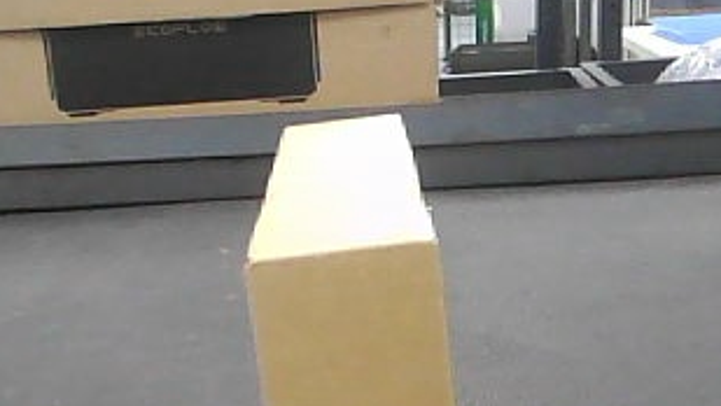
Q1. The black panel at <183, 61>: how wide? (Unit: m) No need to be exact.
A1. 0.07 m.

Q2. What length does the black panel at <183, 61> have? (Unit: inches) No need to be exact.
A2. 10 in.

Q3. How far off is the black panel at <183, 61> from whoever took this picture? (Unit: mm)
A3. 1047 mm.

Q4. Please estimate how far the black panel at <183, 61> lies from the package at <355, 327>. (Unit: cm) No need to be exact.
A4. 78 cm.

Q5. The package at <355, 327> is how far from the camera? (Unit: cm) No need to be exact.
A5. 30 cm.

